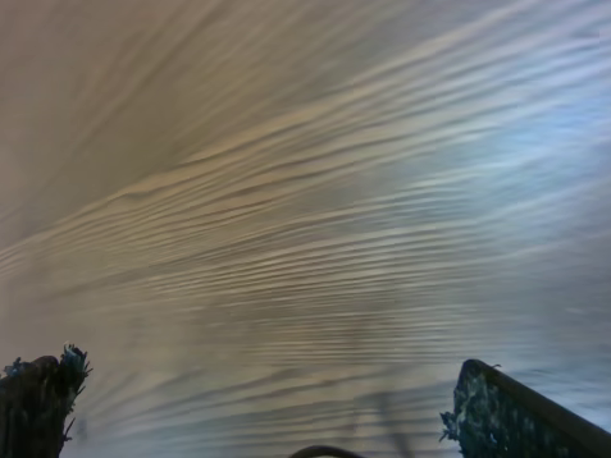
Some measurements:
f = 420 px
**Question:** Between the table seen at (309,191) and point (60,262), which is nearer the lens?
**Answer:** The table seen at (309,191) sits closer.

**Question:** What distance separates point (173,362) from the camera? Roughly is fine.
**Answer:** 34 cm.

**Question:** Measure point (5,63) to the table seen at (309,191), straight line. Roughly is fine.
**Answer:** I'd say 45 cm.

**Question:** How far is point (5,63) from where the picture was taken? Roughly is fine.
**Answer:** I'd estimate 46 cm.

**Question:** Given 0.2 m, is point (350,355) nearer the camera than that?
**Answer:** No.

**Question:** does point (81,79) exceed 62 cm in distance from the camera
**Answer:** No.

